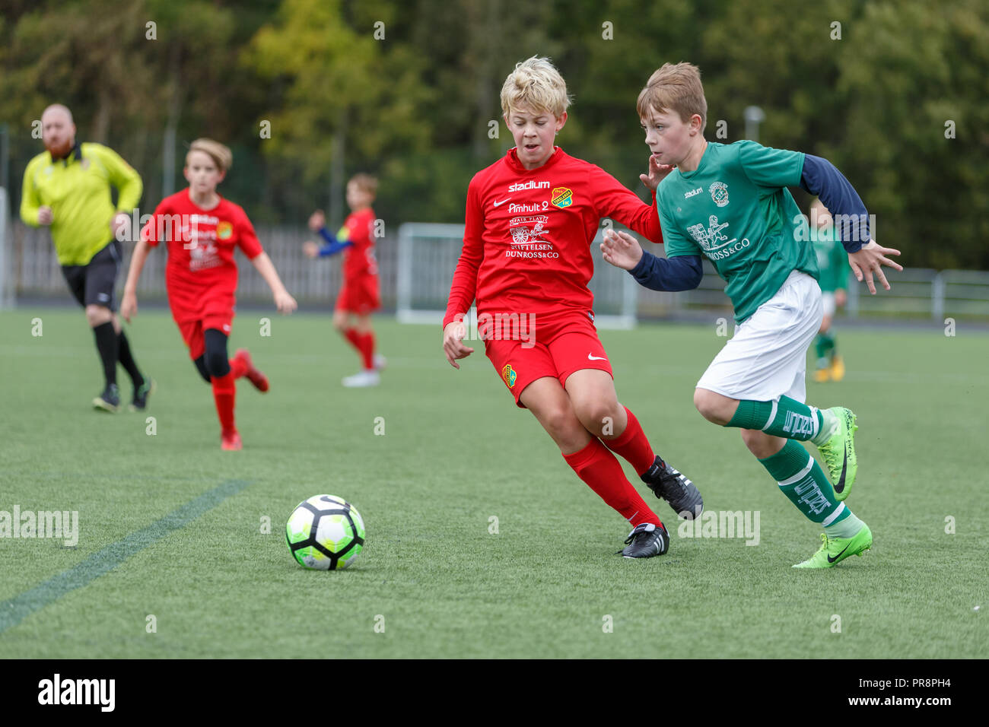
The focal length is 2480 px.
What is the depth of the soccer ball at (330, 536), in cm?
886.7
